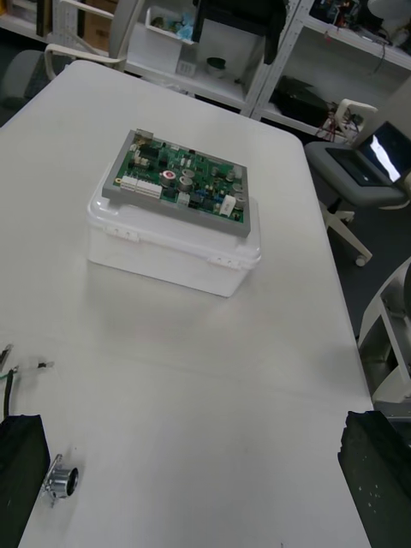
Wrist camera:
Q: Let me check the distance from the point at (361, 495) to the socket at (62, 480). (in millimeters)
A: 302 mm.
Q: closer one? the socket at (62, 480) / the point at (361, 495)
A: The point at (361, 495).
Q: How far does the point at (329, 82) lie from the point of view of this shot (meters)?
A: 2.730 m.
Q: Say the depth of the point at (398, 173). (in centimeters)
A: 164.8 cm.
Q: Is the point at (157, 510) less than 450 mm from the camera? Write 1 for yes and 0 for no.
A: 1
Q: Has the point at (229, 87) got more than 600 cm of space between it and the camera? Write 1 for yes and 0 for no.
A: 0
